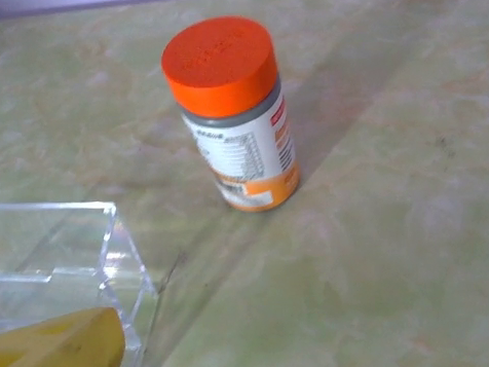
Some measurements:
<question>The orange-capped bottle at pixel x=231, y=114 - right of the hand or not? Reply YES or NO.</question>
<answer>NO</answer>
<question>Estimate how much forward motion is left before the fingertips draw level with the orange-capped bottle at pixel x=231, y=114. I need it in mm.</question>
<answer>Around 104 mm forward.</answer>
